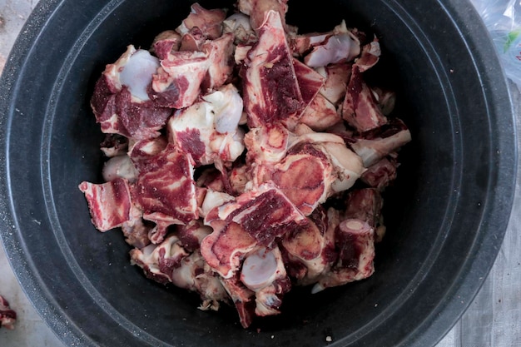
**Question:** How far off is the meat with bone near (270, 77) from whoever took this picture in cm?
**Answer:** 74.2 cm

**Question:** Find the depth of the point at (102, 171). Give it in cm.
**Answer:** 81.2 cm

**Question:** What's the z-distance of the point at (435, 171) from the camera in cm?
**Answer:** 73.8 cm

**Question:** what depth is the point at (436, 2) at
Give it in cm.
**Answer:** 69.0 cm

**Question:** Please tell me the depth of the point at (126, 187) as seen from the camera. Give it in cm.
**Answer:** 77.7 cm

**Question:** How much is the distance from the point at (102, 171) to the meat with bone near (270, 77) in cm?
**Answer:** 21.2 cm

